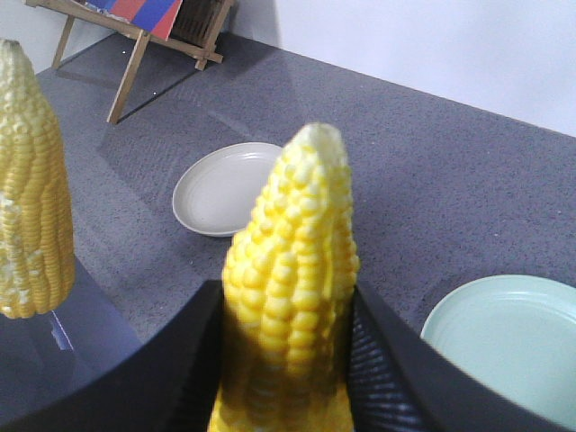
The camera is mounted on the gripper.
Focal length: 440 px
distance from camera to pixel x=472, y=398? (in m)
0.069

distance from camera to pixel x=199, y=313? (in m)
0.097

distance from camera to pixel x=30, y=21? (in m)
1.151

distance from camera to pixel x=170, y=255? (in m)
0.622

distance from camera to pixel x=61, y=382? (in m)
0.536

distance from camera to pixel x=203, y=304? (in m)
0.102

